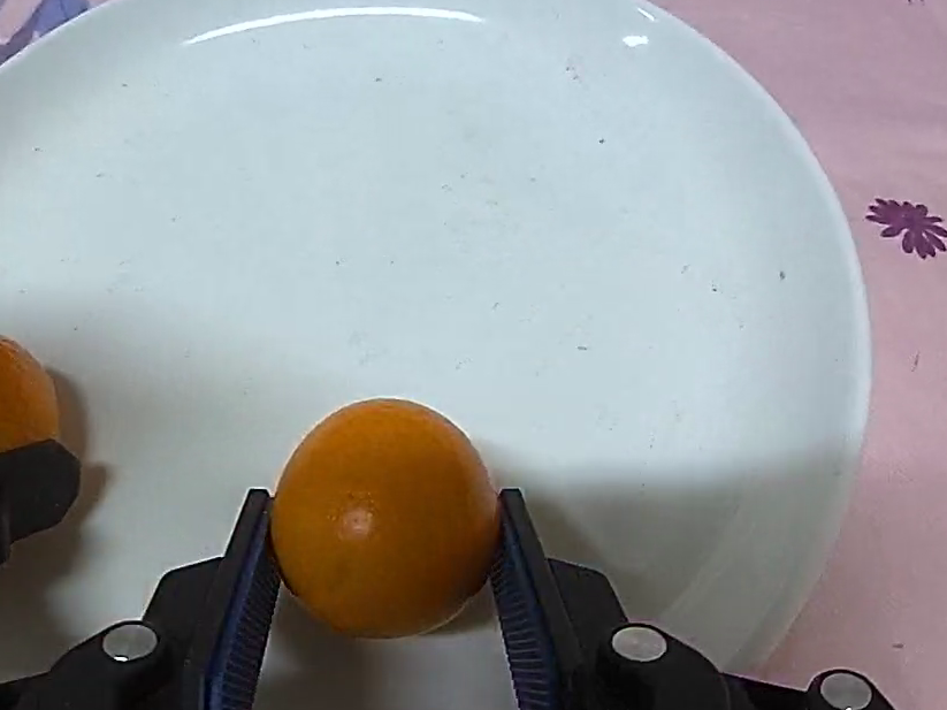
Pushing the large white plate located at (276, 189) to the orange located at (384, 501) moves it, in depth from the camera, closer
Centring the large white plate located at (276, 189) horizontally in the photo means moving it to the right.
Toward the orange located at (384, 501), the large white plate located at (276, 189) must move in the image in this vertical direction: down.
